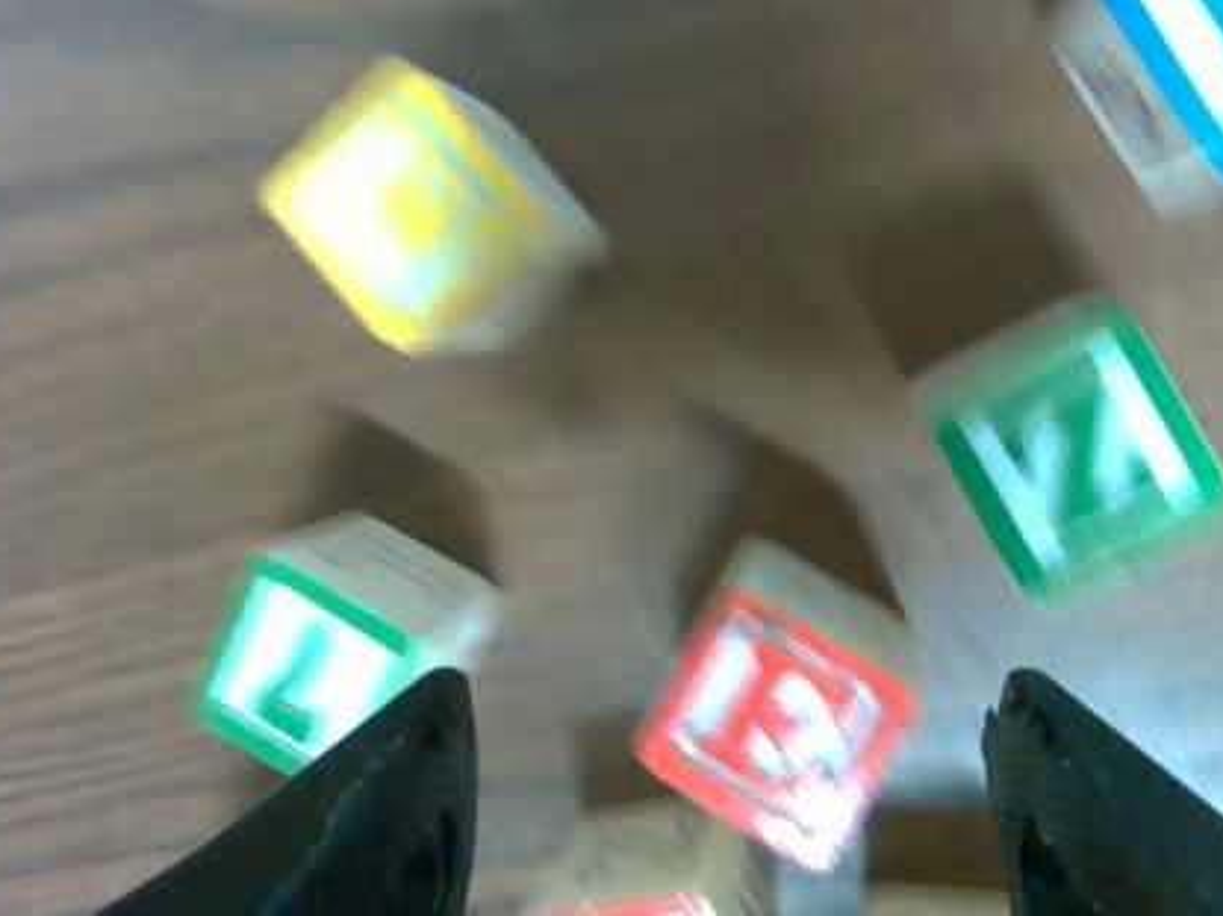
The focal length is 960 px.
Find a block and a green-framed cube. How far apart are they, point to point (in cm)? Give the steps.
Block: at (366, 611), depth ≈ 14.0 cm
Green-framed cube: at (1074, 443), depth ≈ 12.3 cm
Offset in the image plane ≈ 10.1 cm
Depth offset = 14.0 - 12.3 = 1.7 cm
Total distance = √(offset in the image plane² + depth offset²) = √(10.1² + 1.7²) = 10.2 cm
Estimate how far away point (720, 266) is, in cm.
15.9
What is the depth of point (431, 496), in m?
0.169
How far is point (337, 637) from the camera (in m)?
0.141
